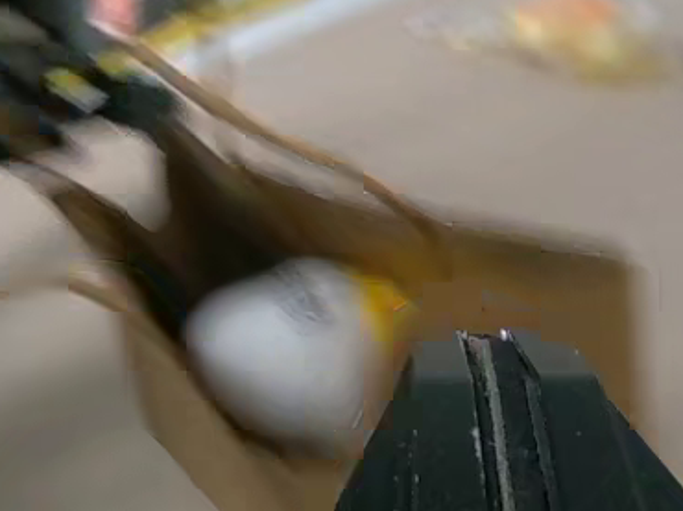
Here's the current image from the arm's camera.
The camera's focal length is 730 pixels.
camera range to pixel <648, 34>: 0.55 metres
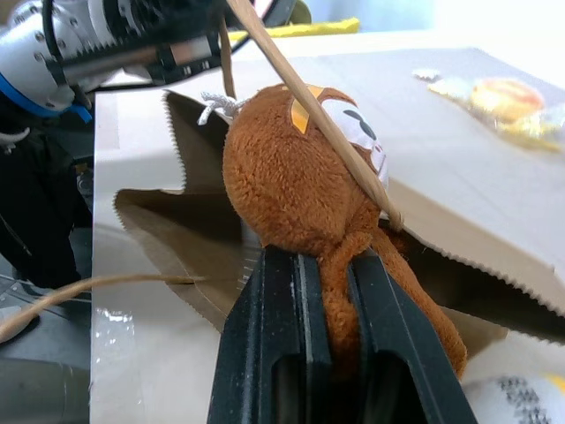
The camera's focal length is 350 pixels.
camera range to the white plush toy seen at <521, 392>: 0.18 metres
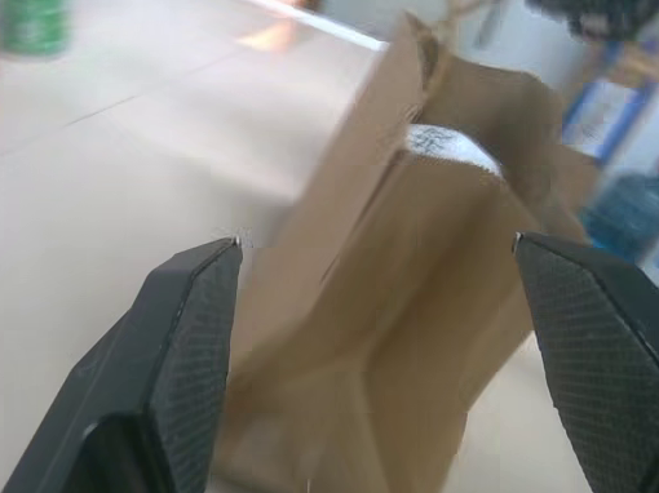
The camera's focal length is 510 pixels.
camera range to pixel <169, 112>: 0.40 metres
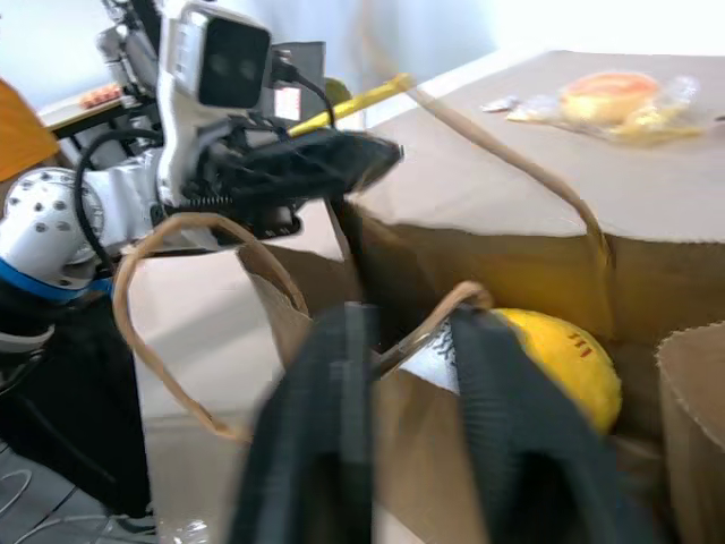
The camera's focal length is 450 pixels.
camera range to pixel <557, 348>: 0.19 metres
